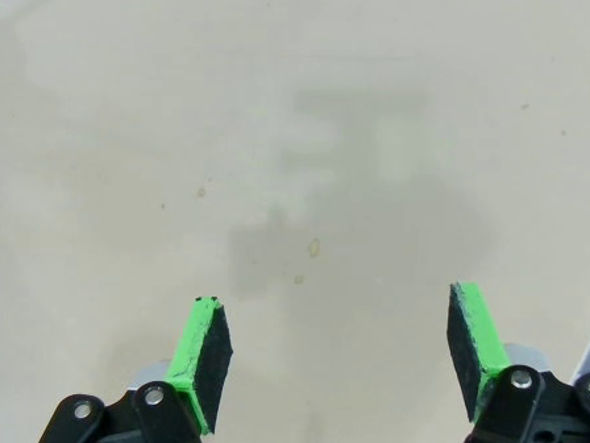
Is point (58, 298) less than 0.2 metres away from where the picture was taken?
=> No.
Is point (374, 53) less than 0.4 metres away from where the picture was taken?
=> Yes.
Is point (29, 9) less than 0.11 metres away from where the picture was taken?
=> No.
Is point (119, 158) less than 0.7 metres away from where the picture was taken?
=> Yes.
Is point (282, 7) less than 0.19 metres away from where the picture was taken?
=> No.
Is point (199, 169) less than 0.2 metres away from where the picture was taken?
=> No.
